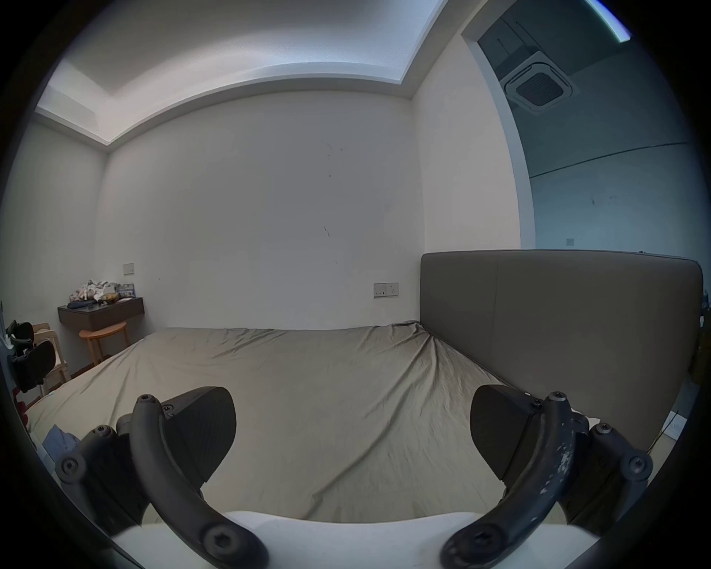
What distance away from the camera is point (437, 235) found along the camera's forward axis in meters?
1.25

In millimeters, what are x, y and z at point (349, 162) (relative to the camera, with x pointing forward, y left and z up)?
(1293, 43, 841)

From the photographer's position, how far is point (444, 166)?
1.06m

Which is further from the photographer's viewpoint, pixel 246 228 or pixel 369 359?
pixel 246 228

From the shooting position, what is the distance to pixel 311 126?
1.22 m

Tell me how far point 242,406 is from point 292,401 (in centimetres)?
17.2

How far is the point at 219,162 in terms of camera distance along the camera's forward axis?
1149 mm

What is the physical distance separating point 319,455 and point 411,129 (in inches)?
76.71

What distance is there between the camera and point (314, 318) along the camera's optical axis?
1380mm

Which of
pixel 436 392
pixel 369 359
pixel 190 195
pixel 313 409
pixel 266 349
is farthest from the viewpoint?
pixel 190 195

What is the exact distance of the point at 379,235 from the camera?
137.7cm

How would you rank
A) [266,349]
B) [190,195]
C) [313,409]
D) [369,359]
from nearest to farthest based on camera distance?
1. [313,409]
2. [369,359]
3. [266,349]
4. [190,195]

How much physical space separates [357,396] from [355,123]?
169.1cm

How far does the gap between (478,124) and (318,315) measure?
1448mm

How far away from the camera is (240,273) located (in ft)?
4.18

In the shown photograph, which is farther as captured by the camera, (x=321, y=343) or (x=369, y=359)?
(x=321, y=343)

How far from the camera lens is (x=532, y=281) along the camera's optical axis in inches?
19.99

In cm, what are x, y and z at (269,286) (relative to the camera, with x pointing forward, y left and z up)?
(131.3, 56.8, -0.7)

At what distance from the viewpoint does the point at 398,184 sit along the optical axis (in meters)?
1.36

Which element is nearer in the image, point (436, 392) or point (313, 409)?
point (313, 409)

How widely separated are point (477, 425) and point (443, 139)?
142.7 cm

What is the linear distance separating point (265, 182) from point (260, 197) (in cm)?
10.9

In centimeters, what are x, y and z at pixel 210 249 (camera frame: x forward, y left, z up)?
(122.1, 100.0, 24.6)
